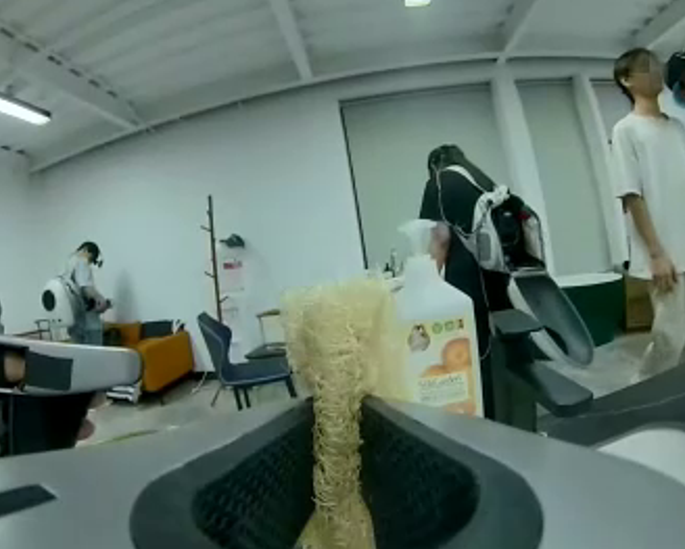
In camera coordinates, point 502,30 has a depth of 2331 mm.
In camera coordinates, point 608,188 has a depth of 2626 mm.
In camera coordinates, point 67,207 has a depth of 3103 mm.
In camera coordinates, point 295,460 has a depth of 90 mm.
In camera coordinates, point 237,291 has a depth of 2957 mm.
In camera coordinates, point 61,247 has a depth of 3134 mm.
